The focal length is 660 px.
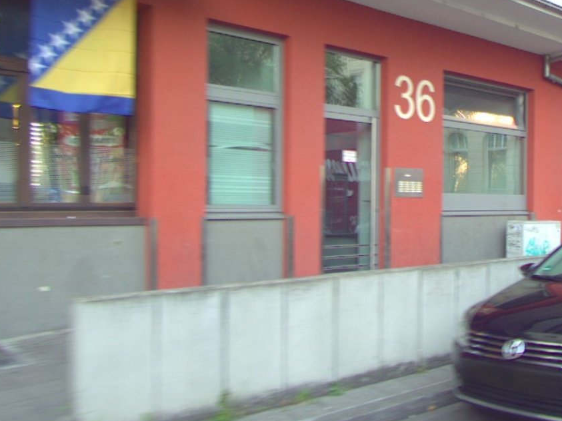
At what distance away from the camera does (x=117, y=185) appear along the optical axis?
743 cm

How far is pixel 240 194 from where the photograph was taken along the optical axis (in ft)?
25.4

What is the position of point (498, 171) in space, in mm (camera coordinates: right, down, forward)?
(3900, -675, 11513)

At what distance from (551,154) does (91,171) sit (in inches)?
311

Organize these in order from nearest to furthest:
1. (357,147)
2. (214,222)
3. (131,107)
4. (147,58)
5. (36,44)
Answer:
(36,44) < (131,107) < (147,58) < (214,222) < (357,147)

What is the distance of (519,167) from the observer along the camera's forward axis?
36.5 feet

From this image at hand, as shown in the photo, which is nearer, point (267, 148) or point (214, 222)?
point (214, 222)

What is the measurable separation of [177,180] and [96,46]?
1472 mm

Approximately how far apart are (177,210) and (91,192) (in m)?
0.85

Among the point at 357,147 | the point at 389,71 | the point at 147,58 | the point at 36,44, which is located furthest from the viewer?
the point at 357,147

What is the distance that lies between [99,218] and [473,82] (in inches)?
249

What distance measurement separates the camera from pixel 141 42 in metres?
7.07

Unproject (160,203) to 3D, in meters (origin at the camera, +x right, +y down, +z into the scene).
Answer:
(-1.20, -0.07, 6.93)

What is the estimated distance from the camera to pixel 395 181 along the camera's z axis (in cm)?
887

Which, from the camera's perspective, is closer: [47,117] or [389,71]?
[47,117]

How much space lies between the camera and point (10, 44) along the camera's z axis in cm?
648

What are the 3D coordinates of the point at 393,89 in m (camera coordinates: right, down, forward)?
(1.52, -1.57, 8.81)

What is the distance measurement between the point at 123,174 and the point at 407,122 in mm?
3871

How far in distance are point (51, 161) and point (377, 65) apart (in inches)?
173

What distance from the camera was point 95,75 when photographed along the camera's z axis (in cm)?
633

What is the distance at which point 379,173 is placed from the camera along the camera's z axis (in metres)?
8.92

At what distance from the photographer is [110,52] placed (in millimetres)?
6371

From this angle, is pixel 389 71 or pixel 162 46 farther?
pixel 389 71
